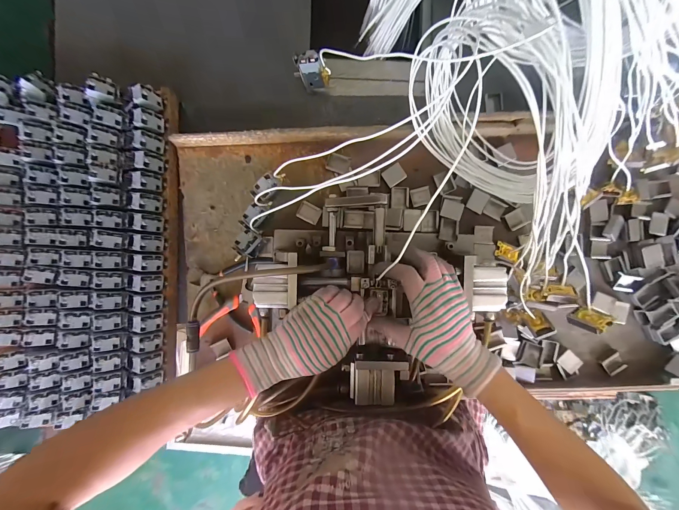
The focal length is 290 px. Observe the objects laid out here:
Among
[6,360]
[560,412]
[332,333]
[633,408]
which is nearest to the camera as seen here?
[332,333]

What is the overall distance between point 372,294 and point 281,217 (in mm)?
178

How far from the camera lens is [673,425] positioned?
1316mm

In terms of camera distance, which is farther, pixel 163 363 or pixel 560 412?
pixel 560 412

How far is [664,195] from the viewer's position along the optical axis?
43.3 centimetres

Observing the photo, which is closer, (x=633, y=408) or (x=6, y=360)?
(x=6, y=360)

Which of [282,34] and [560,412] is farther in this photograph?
[560,412]

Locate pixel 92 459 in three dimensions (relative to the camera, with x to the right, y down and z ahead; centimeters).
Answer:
(-22.1, 18.3, 25.5)

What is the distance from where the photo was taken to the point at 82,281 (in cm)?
40.1

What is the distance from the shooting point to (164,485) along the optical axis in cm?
131.5

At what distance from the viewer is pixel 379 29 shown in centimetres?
41.2

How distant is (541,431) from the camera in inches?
11.07

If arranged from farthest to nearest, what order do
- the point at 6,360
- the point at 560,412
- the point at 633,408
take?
the point at 633,408 → the point at 560,412 → the point at 6,360

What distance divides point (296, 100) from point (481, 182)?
331mm

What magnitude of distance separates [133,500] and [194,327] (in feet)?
5.060

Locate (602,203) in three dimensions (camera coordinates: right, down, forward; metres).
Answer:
(0.395, -0.078, 0.427)

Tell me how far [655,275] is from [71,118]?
2.899 feet

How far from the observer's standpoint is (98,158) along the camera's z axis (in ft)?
1.271

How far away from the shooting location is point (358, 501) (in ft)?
0.744

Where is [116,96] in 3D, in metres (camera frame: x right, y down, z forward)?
(-0.311, -0.221, 0.399)

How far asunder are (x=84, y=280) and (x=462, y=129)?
1.870 ft

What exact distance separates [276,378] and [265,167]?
11.81 inches

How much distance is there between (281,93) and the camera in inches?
18.76
